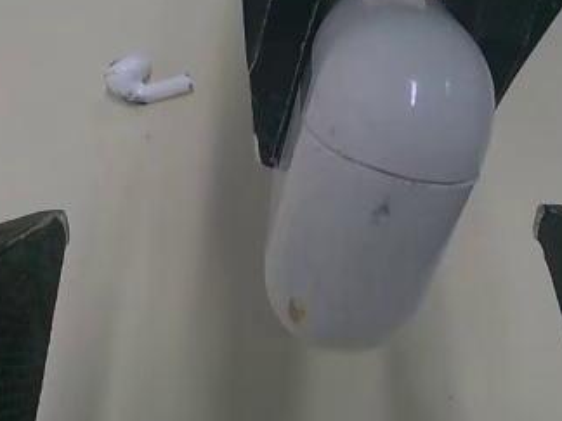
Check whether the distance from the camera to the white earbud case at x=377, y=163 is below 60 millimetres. No
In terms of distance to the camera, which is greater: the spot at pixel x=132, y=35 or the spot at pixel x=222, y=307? The spot at pixel x=132, y=35
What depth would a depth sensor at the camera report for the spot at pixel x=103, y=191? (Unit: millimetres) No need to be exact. About 217 millimetres
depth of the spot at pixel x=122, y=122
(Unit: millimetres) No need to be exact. About 233 millimetres
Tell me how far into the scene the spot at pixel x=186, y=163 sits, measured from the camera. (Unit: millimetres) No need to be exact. About 222 millimetres
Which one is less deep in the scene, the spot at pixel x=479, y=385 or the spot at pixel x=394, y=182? The spot at pixel x=394, y=182
